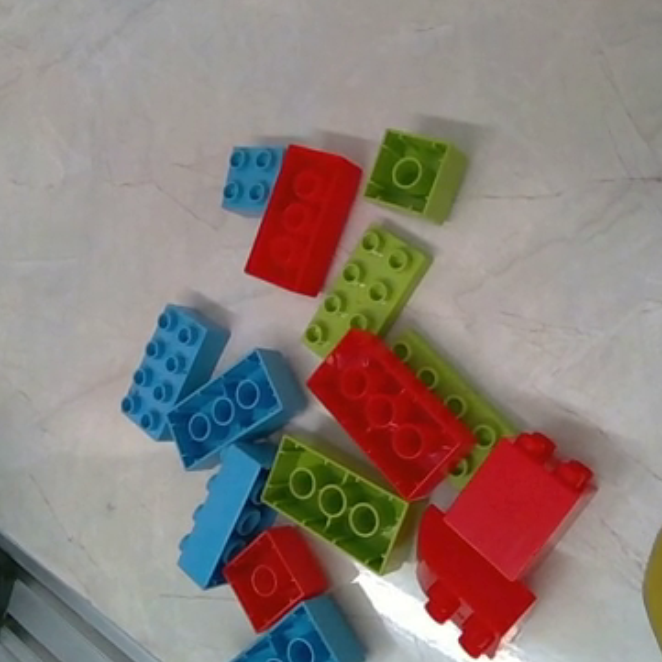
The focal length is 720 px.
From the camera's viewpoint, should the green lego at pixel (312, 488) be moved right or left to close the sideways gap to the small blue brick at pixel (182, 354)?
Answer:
left
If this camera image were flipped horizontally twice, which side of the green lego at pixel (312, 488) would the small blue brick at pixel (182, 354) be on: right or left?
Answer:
left
